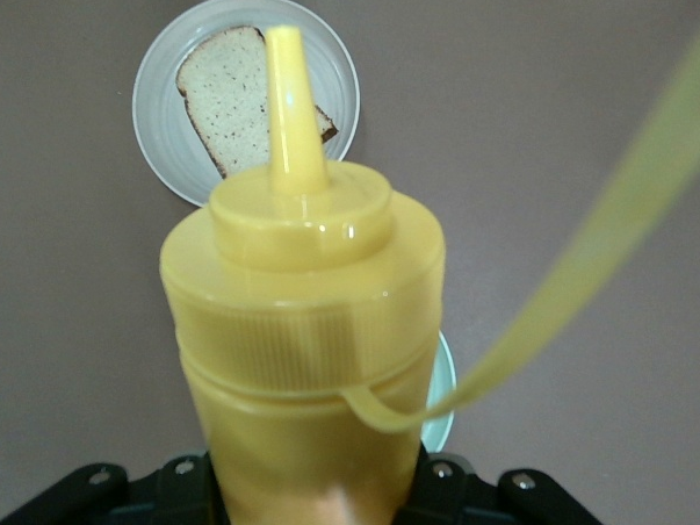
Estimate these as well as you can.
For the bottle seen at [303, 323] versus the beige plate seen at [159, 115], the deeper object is the beige plate.
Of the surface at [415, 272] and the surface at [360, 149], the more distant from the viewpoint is the surface at [360, 149].
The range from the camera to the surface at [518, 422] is 385 millimeters.
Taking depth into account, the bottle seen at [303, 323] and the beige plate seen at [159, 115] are 398 millimeters apart.
